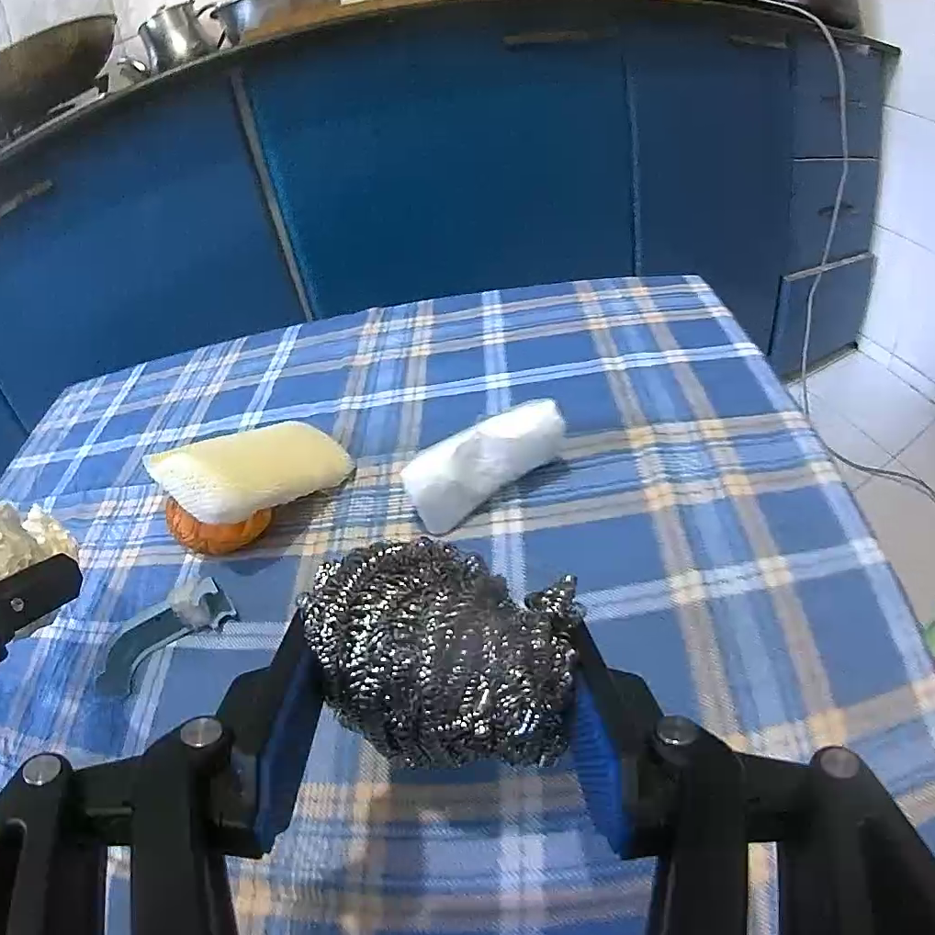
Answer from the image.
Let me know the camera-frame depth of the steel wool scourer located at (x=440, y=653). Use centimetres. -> around 9.9 cm
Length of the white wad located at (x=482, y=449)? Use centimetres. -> around 7.2 cm
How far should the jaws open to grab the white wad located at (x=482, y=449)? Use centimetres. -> around 3.0 cm
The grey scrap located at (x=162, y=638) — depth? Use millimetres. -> around 222 mm
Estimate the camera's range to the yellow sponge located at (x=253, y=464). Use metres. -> around 0.234 m
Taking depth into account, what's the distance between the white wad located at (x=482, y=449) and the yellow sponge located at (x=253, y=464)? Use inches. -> around 3.9 in
